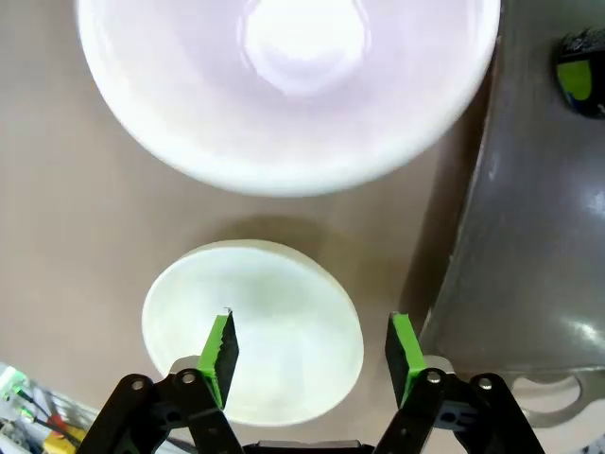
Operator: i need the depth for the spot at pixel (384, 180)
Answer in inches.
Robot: 6.8 in
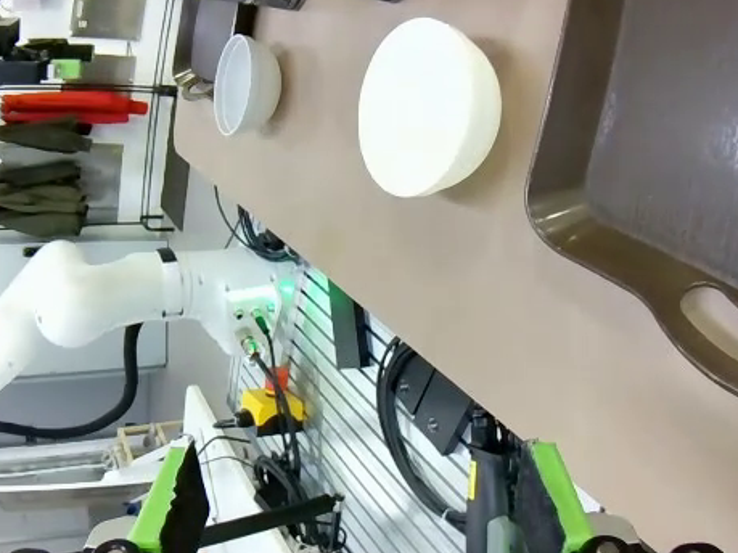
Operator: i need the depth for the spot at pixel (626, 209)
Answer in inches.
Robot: 10.9 in
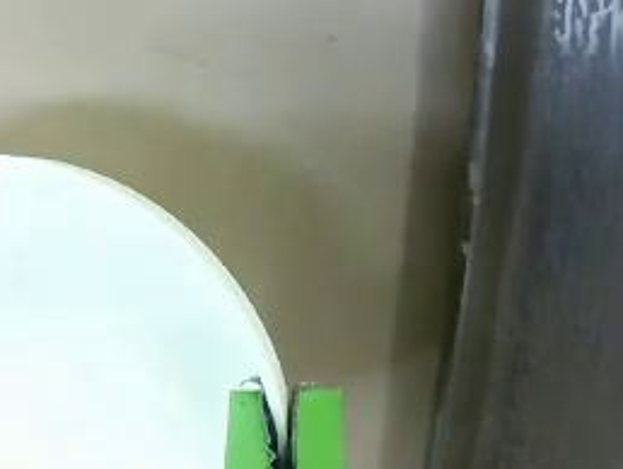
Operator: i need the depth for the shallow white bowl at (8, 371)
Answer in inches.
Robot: 6.3 in
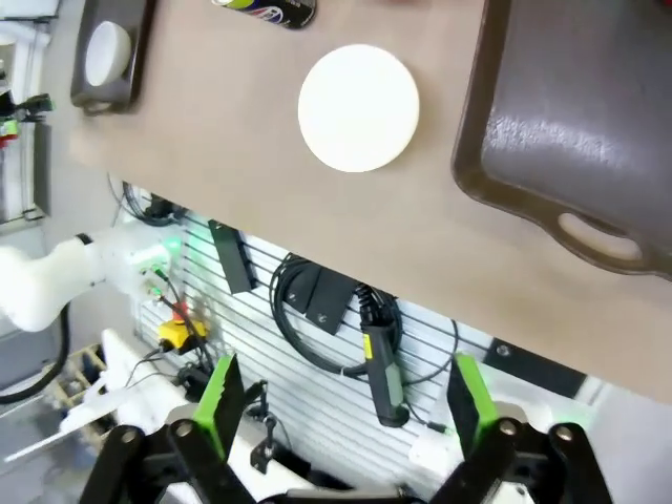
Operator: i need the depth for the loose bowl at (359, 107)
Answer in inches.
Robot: 11.9 in
